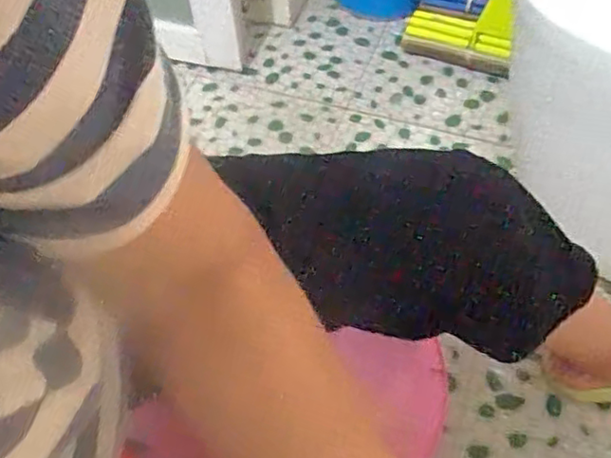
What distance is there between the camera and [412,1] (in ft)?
4.152

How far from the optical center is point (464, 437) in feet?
2.623

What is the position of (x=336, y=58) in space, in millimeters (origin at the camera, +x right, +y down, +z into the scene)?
(58, -334, 1190)

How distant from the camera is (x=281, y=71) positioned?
1.170 meters

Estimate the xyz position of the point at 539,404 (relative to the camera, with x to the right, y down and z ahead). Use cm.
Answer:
(27.7, 20.7, 79.2)

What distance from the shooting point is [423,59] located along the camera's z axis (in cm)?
117.9

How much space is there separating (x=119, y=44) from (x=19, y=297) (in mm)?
101

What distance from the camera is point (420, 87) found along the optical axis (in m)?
1.140

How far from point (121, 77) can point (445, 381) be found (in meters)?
0.690

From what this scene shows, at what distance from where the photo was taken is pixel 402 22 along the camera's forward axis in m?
1.208

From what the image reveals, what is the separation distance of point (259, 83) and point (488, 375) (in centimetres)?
65.3

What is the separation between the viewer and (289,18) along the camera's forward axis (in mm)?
1216

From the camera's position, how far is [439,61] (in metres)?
1.171

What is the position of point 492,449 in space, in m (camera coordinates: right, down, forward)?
(0.220, 0.260, 0.787)

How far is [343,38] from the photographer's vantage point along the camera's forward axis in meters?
1.219
